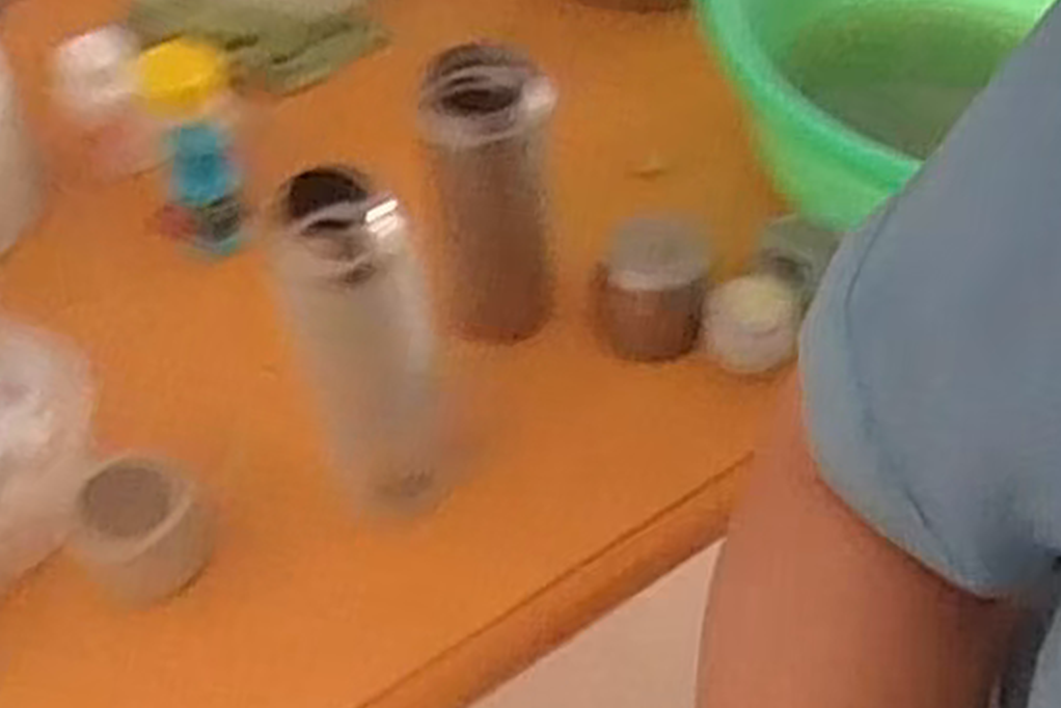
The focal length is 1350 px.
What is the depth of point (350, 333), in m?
0.660
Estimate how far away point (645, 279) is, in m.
0.794
